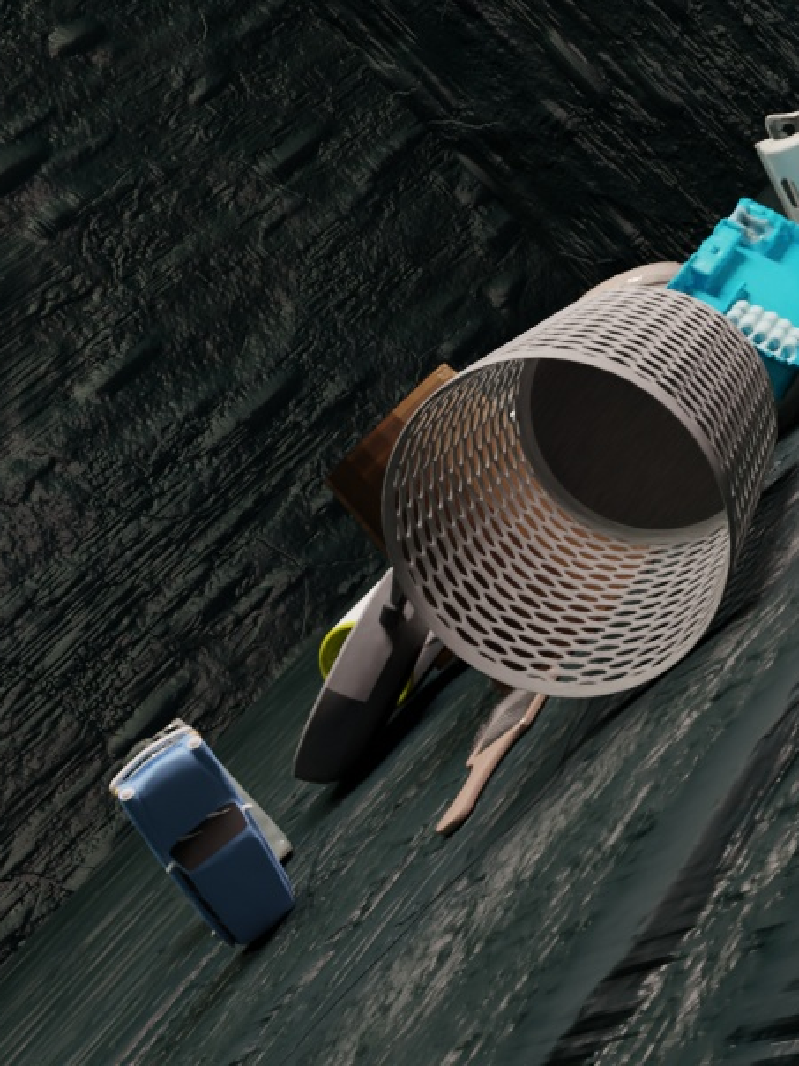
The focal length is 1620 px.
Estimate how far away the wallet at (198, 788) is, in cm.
115.8
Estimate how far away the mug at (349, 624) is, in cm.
136.7
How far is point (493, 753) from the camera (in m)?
0.836
